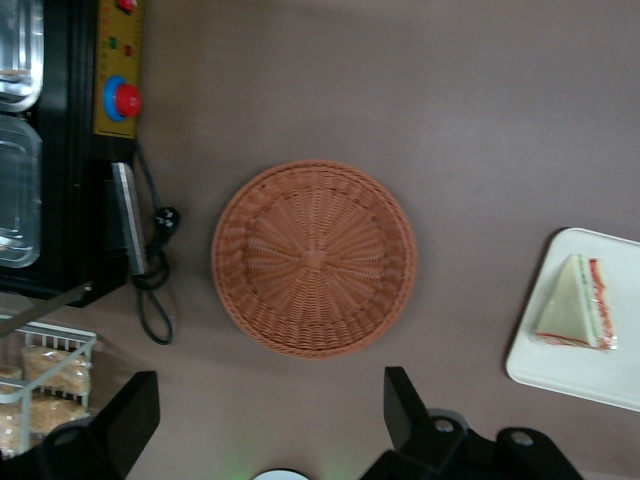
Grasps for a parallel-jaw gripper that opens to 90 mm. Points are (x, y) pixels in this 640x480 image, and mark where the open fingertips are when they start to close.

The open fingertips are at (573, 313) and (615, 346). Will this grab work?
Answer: Yes

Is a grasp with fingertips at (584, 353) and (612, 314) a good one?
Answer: Yes

